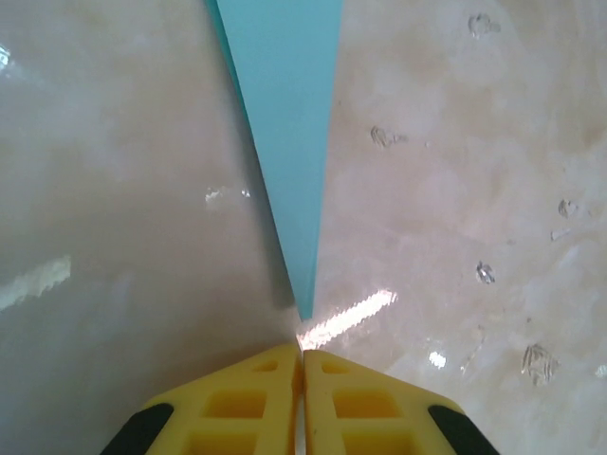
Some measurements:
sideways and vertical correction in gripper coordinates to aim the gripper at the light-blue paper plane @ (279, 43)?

Left by 0.01 m and up by 0.07 m.

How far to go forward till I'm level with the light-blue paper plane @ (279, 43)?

About 0.03 m.

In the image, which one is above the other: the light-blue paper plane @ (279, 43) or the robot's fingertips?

The light-blue paper plane @ (279, 43).

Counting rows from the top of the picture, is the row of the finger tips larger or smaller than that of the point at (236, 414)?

Smaller.

